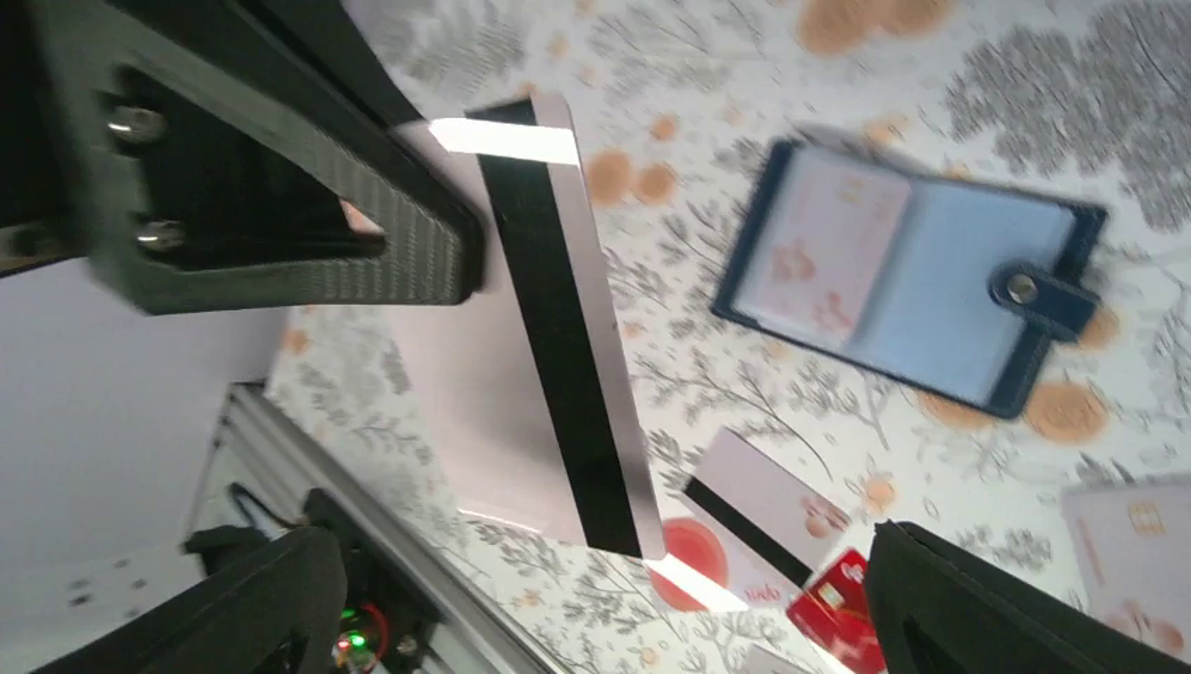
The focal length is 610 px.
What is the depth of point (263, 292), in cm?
11.3
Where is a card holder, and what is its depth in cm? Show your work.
Location: (907, 273)
Opposite edges: (880, 371), (949, 179)
Size in the image = √((949 - 880)² + (371 - 179)²) = 204 px
Real size ≈ 10.1 cm
Depth = focal length × real size / size in the image = 610 × 10.1 / 204 = 30.2 cm
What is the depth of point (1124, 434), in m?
0.26
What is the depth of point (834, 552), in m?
0.32
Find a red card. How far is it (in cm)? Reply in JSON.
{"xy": [829, 611], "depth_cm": 31.4}
